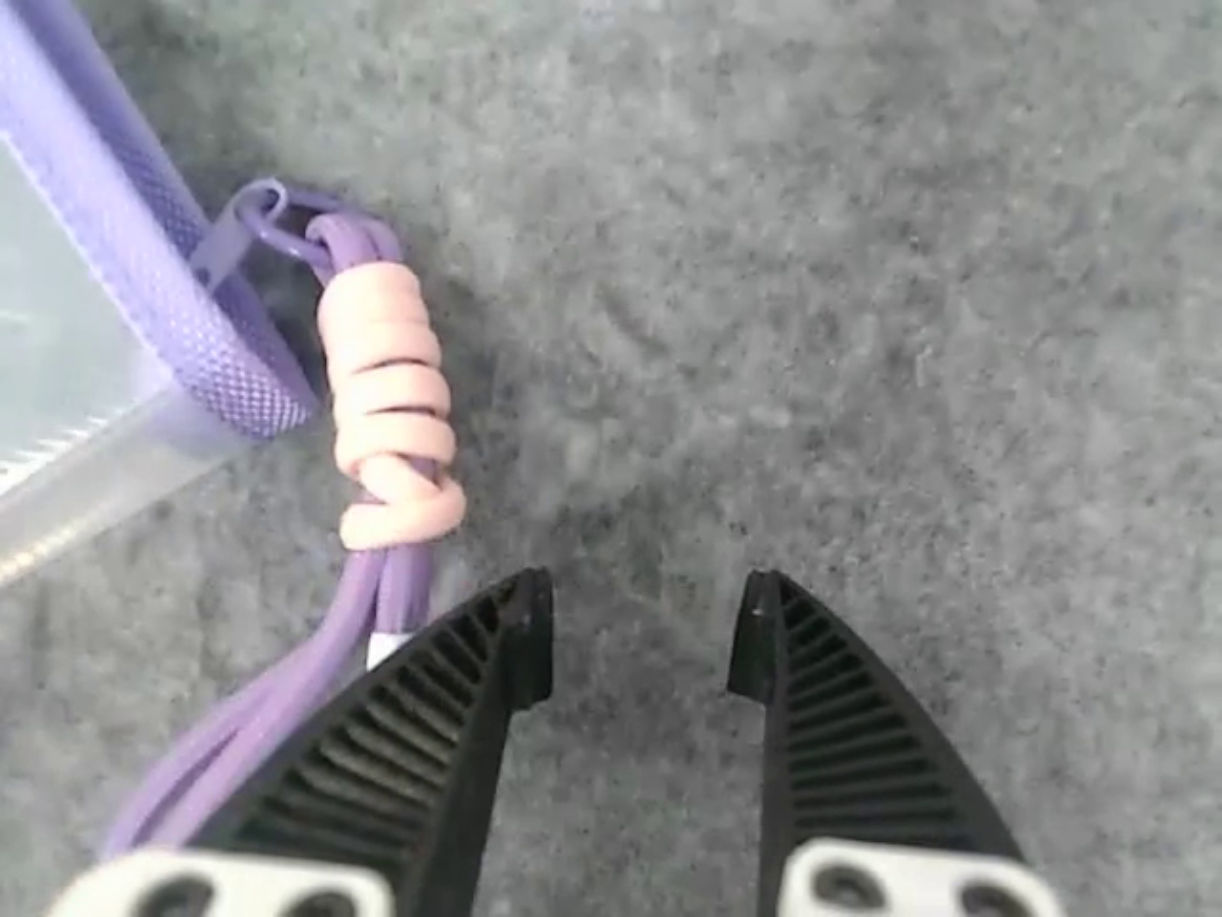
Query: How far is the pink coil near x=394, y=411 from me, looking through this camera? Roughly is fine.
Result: about 5 in
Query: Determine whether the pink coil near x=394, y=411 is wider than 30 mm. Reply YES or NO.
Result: NO
